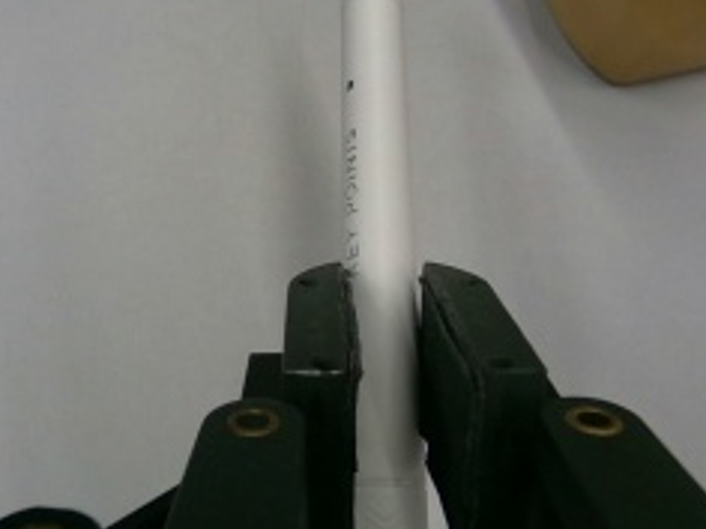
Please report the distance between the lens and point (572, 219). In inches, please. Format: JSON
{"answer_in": 7.4}
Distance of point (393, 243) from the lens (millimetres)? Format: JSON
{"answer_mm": 98}
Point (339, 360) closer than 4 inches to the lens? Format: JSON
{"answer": true}
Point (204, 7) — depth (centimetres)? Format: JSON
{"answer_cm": 22.1}
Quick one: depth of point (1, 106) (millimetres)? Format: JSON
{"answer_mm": 201}
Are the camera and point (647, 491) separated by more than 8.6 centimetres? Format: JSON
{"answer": false}
